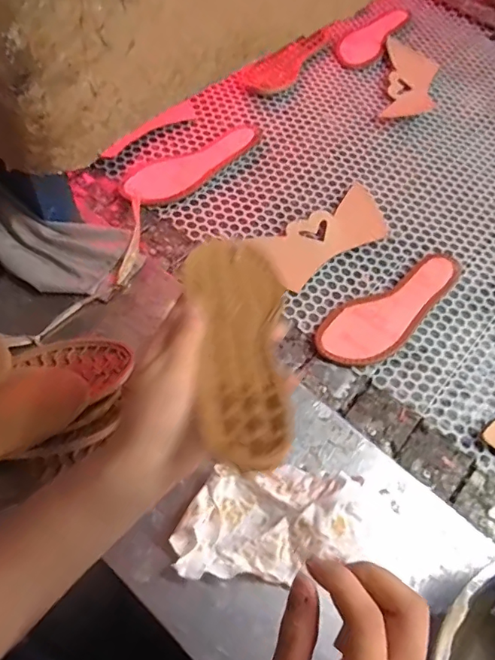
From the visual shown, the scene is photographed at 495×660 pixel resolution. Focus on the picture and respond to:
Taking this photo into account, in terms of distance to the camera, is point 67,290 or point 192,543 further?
point 67,290

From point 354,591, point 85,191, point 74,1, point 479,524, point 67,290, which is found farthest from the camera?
point 85,191

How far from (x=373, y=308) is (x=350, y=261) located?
79 mm

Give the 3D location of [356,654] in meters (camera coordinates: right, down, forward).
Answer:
(0.051, 0.152, 0.232)

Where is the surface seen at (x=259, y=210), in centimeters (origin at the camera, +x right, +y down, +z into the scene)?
(1.6, -15.7, 63.7)

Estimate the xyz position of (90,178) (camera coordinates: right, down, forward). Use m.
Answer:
(-0.210, -0.203, 0.650)

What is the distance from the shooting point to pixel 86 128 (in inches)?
17.88

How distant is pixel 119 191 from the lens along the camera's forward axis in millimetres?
633

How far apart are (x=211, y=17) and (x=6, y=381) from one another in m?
0.402

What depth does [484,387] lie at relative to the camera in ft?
1.748

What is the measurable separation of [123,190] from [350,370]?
36.6 centimetres

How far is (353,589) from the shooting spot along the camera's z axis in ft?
0.801

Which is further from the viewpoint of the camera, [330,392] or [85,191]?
[85,191]

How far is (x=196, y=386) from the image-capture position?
0.999 feet

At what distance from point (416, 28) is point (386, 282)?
0.573 meters

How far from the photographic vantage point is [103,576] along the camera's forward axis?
494mm

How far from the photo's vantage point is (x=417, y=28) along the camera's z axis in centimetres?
87.3

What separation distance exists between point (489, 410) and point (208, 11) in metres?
0.499

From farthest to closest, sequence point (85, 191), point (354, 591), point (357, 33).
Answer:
1. point (357, 33)
2. point (85, 191)
3. point (354, 591)

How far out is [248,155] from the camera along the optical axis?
0.683m

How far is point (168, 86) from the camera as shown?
0.500 meters

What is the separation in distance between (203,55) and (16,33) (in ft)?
0.684
